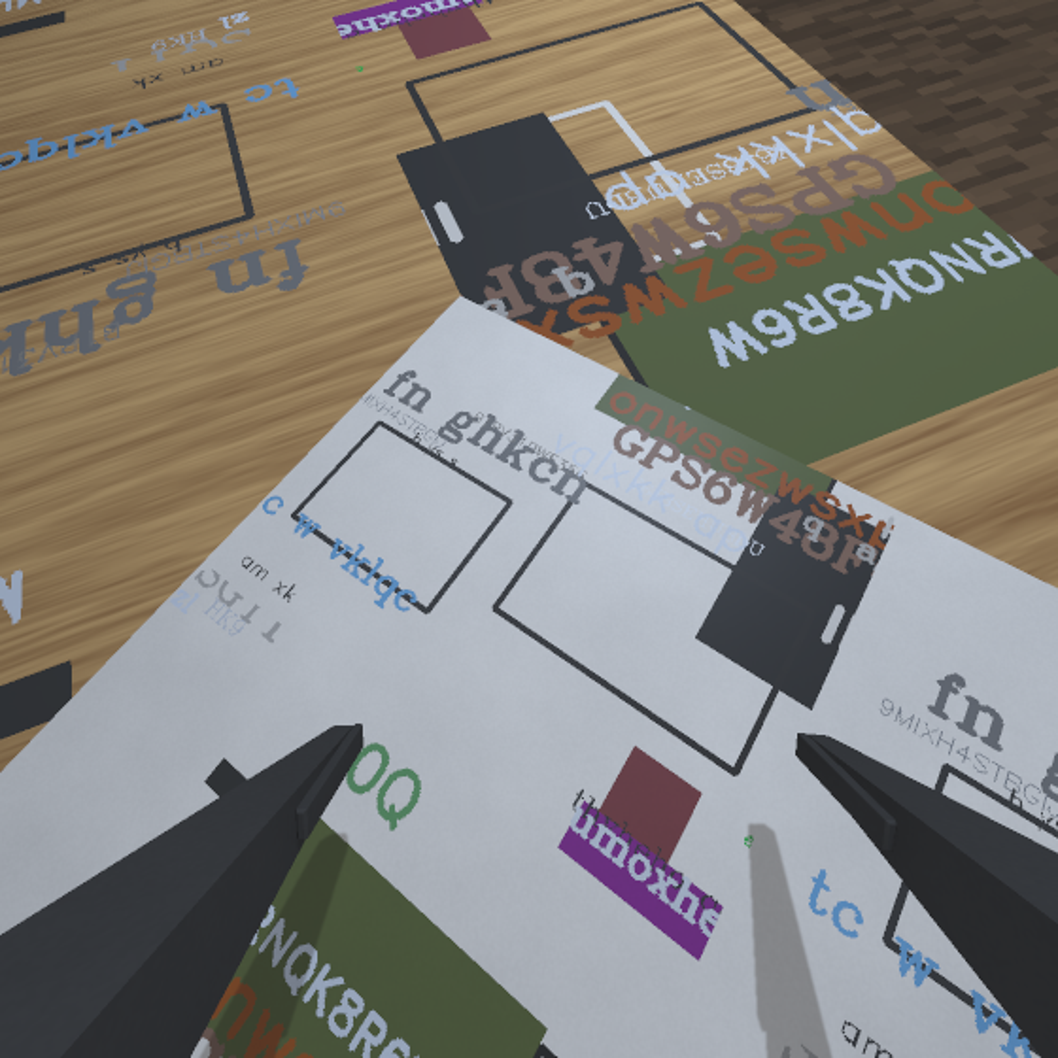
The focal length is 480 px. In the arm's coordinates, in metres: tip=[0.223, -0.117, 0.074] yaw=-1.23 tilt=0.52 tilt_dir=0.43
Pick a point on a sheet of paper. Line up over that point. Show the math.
Sheet of paper: pixel (565, 732)
Going straight down, the gripper lands at: (574, 737)
Gap right in the picture ≈ -0.002 m
Gap up in the picture ≈ 0.001 m
Picture right, in the arm's axes = (cos(yaw), sin(yaw)) = (cos(-1.23), sin(-1.23)) = (0.334, -0.942)
Picture up, in the arm's axes = (-sin(yaw), cos(yaw)) = (0.942, 0.334)
Move = gap right × picture right + gap up × picture up = -0.002 × (0.334, -0.942) + 0.001 × (0.942, 0.334) = (0.000, 0.002) m
Target = tip + move = (0.223, -0.117) + (0.000, 0.002) = (0.223, -0.115) m
Distance to move = √(0.000² + 0.002²) = 0.002 m
Lined up before the move (within 0.02 m)? 0.002 < 0.02, so yes
